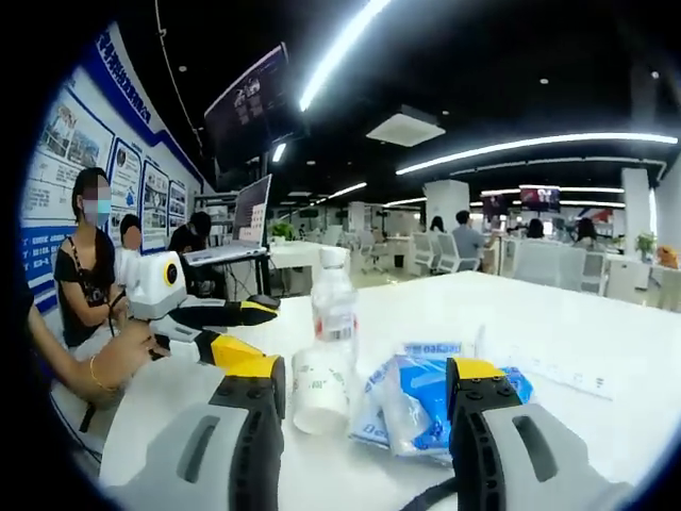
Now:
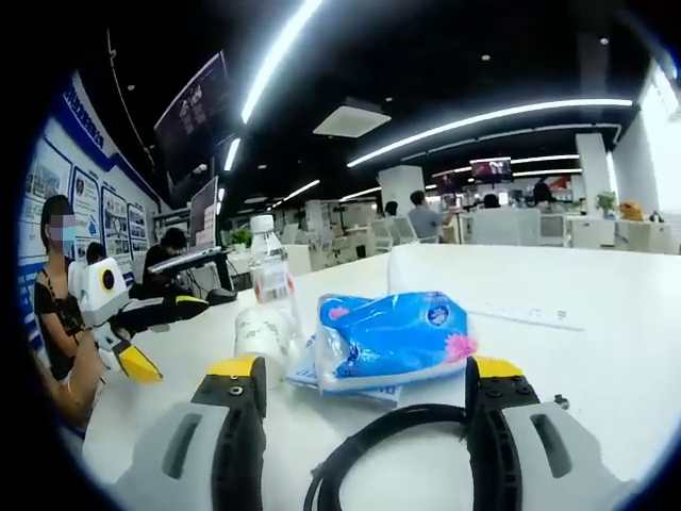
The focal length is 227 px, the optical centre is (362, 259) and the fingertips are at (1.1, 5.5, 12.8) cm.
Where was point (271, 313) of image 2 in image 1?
[336, 358]
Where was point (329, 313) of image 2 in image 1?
[410, 378]
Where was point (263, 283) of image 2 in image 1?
[327, 322]
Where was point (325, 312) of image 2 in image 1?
[406, 376]
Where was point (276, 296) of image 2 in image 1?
[339, 337]
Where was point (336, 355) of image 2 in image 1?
[416, 424]
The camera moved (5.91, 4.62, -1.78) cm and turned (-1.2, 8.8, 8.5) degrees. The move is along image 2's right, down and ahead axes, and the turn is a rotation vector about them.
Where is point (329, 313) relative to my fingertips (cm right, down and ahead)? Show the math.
Same point in image 1: (410, 378)
Lens distortion: too large to triangulate
Estimated depth ≈ 19.6 cm
Right of the camera = (x − centre x) × depth ÷ focal length = (329 − 362) × 19.6 ÷ 227 = -2.8 cm
Down from the camera = (y − centre y) × depth ÷ focal length = (313 − 259) × 19.6 ÷ 227 = 4.7 cm
Offset = (right, down, depth) − fingertips = (-2.8, 4.7, 19.6) − (1.1, 5.5, 12.8) = (-3.9, -0.8, 6.8) cm
Between the fingers? no
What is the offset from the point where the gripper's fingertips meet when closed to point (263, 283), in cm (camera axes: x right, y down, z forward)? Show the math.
Same point in image 1: (327, 322)
Lens distortion: small
Without the rotation = (327, 322) rotated by (1.2, -8.8, -8.5) degrees = (300, 326)
Parallax in y = 326 − 283 = 43 px
Pixels from centre = 326 − 259 = 67 px
Depth = (focal length × move down − pixels from centre × move ahead) ÷ parallax = (227 × 4.62 − 67 × (-1.78)) ÷ 43 = (1048.74 − (-119.26)) ÷ 43 = 1168 ÷ 43 = 27.2 cm
Right of the camera ≈ -12.8 cm
Down from the camera ≈ 3.1 cm
Offset = (right, down, depth) − fingertips = (-12.8, 3.1, 27.2) − (1.1, 5.5, 12.8) = (-13.9, -2.4, 14.4) cm
Between the fingers? no
